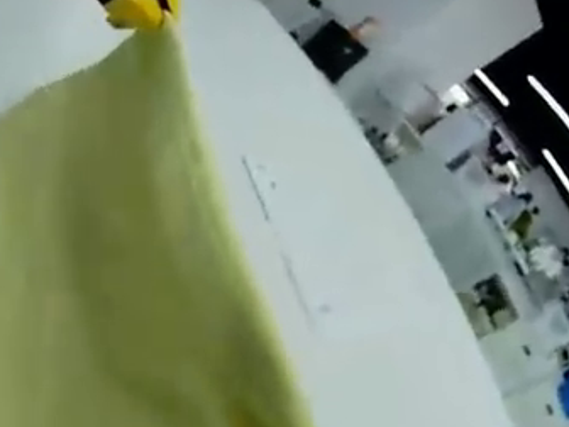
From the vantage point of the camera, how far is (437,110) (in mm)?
2531

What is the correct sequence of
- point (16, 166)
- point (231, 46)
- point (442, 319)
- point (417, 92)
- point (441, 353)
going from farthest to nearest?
point (417, 92), point (231, 46), point (442, 319), point (441, 353), point (16, 166)

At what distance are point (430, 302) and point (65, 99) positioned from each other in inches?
27.66

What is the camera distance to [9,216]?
199 mm

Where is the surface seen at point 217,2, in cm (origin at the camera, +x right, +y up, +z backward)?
(-22.9, 73.5, -106.7)

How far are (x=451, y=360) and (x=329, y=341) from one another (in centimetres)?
36.3

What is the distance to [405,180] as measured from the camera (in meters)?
1.063

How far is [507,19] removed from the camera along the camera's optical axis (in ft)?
8.382

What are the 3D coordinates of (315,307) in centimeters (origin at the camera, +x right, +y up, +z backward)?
(3.7, -11.0, -41.1)

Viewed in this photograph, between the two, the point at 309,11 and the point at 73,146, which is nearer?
the point at 73,146

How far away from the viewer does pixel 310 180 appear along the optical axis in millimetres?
619

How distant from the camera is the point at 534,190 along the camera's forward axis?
17.330 ft

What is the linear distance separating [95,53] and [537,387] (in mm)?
2436

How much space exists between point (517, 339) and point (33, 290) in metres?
2.277

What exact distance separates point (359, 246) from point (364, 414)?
0.301m

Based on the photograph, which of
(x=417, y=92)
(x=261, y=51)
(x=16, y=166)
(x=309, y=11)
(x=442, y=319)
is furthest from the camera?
(x=417, y=92)

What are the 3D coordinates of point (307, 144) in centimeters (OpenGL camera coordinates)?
(4.4, 13.9, -71.4)

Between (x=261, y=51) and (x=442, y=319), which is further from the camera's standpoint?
(x=261, y=51)

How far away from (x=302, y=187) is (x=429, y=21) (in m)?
2.669

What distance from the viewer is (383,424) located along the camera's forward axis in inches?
13.99

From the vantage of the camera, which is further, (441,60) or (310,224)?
(441,60)

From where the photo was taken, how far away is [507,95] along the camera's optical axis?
5.150m

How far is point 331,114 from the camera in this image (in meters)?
1.005
